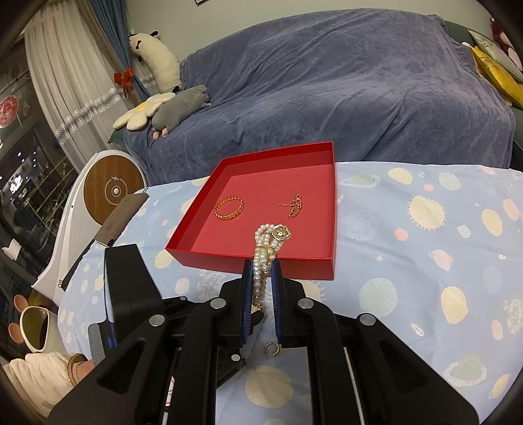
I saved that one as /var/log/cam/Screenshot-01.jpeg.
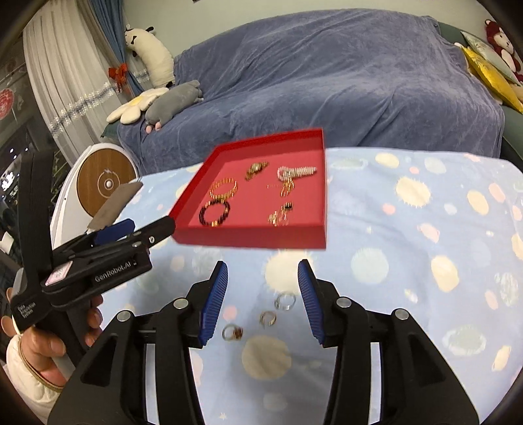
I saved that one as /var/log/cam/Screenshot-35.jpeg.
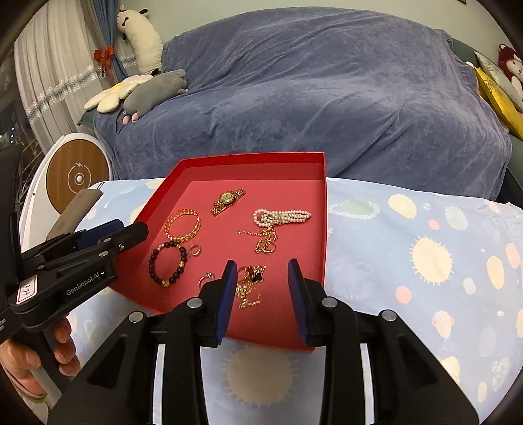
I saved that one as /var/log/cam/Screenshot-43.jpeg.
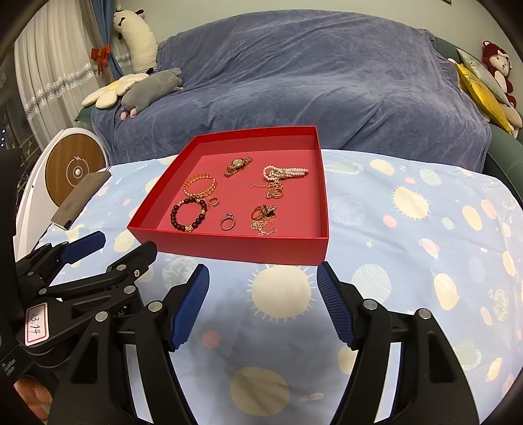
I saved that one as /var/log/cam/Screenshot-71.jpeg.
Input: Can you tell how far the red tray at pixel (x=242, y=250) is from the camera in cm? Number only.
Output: 20.1
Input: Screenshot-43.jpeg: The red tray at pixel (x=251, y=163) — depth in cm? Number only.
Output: 30.2
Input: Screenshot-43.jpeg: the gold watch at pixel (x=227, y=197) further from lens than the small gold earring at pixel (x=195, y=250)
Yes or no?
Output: Yes
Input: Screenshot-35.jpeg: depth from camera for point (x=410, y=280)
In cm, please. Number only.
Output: 17.0
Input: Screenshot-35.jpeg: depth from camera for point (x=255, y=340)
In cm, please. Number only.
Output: 18.3
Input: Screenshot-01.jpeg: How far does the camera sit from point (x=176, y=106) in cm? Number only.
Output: 105.2
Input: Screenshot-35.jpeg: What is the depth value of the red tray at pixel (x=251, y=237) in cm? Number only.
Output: 24.8
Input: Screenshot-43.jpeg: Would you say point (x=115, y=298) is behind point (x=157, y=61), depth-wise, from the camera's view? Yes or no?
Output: No
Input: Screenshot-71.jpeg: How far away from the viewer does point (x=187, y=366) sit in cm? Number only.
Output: 14.3
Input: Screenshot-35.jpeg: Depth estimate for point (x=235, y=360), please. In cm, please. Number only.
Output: 16.9
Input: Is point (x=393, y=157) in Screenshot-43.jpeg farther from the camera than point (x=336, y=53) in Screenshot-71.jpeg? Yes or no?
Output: No
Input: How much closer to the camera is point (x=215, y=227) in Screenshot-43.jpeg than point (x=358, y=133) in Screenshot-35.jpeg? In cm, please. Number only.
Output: 40.4
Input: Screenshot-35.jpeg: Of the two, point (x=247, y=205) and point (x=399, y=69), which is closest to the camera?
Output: point (x=247, y=205)
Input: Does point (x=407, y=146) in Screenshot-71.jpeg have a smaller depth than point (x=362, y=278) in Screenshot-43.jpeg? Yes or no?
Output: No
